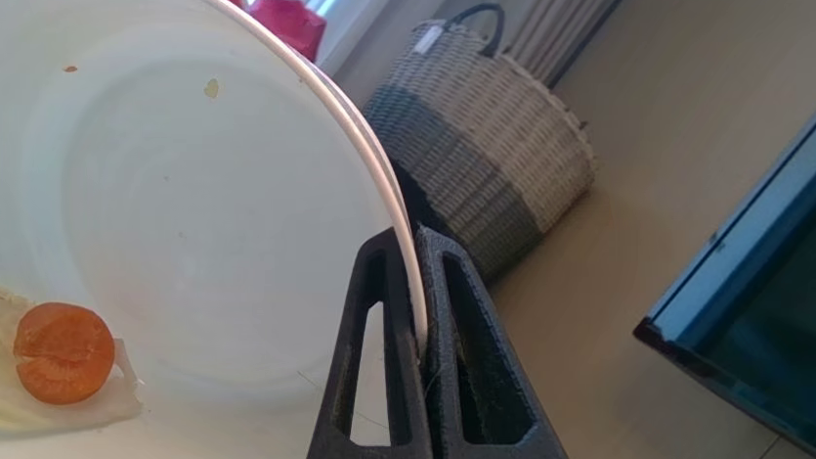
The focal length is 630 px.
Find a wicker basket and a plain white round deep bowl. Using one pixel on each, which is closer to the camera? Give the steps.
Wicker basket: pixel (482, 138), depth ≈ 99.5 cm
Plain white round deep bowl: pixel (91, 153), depth ≈ 17.9 cm
Compare the depths: 17.9 < 99.5
Answer: plain white round deep bowl
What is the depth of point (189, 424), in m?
0.200
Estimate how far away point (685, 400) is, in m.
0.754
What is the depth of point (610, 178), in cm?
107.5
